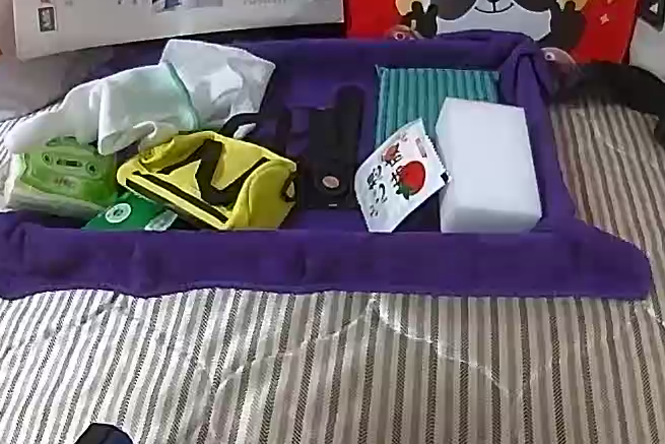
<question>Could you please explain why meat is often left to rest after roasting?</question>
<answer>Resting helps the meat keep more of its juices when it is sliced.</answer>
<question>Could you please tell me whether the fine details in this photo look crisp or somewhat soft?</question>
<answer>The fine details look somewhat soft.</answer>
<question>What would you say the width of the strawberry sachet at pixel (401, 176) is, in cm? Tell me briefly.</question>
<answer>The strawberry sachet at pixel (401, 176): about 5.9 cm.</answer>
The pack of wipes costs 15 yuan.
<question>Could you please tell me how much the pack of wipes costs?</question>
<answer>15 yuan</answer>
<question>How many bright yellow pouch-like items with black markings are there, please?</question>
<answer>Just one</answer>
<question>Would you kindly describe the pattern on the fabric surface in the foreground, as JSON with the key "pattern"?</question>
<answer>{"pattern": "striped"}</answer>
<question>How far is it from the green tissue pack at pixel (61, 171) over to the strawberry sachet at pixel (401, 176), in cm? Tell me briefly.</question>
<answer>roughly 21.7 cm</answer>
